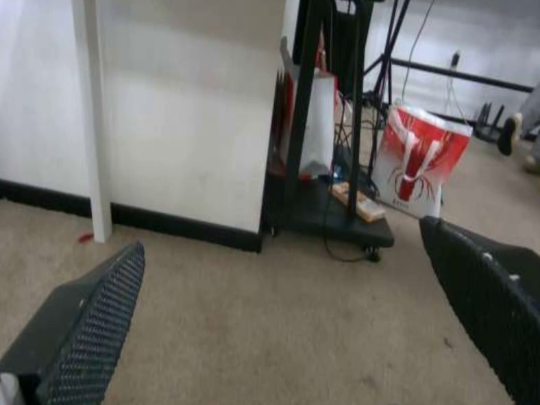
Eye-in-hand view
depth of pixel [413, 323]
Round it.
Depth: 88 centimetres.
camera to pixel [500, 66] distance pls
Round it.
278 centimetres, roughly.
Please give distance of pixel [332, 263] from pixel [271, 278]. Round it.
Roughly 22 centimetres.
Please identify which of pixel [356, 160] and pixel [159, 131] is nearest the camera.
The closer one is pixel [159, 131].
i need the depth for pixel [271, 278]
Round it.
Estimated at 90 centimetres.
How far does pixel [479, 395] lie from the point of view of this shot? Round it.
73 centimetres or so.
